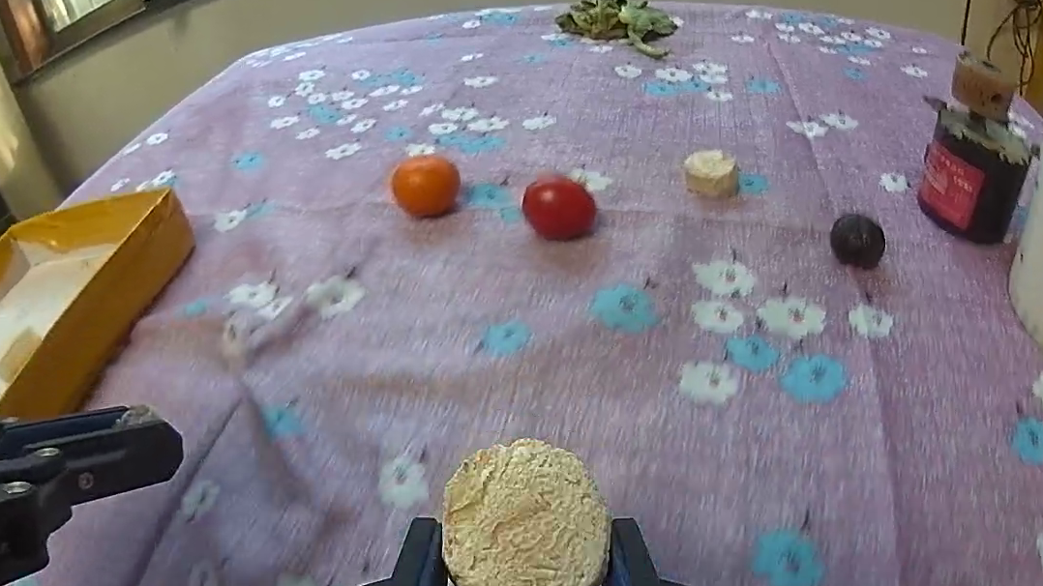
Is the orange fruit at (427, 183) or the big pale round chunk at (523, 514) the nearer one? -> big pale round chunk
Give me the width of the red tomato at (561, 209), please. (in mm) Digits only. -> 34
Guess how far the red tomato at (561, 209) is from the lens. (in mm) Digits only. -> 253
